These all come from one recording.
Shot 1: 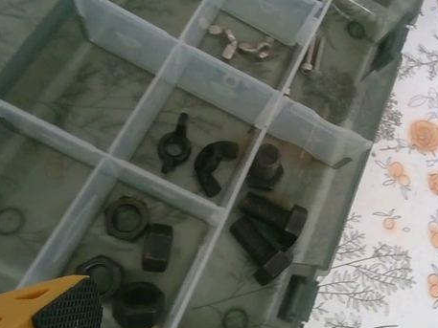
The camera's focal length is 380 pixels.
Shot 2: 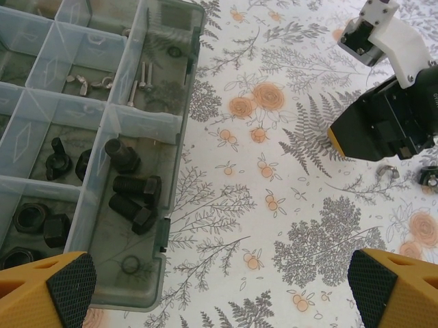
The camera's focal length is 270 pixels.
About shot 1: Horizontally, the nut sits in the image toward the left.
